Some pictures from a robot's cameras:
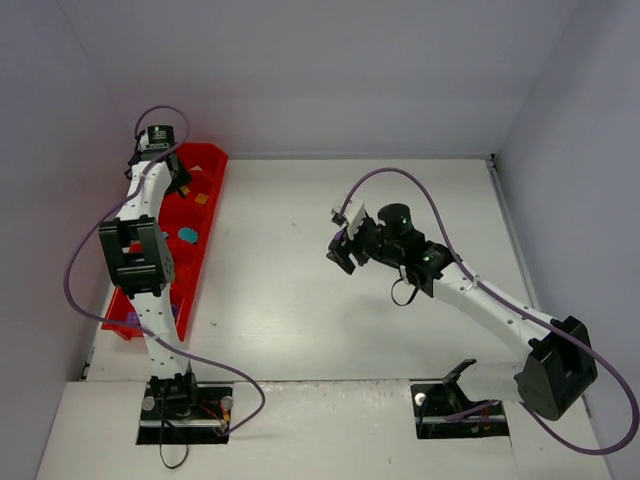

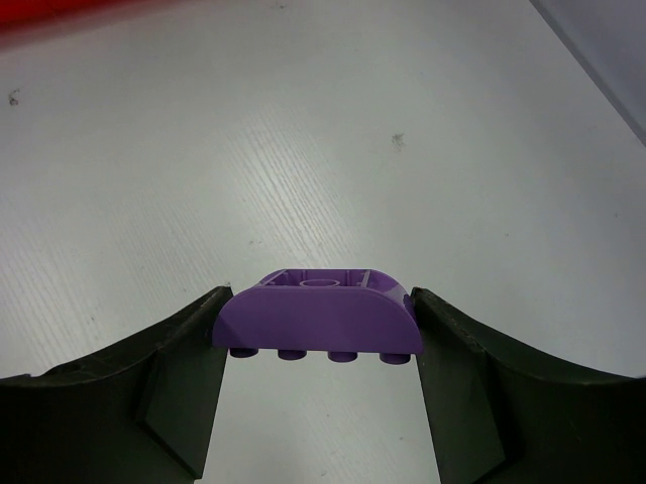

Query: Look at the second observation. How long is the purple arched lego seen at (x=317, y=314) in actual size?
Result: about 5.7 cm
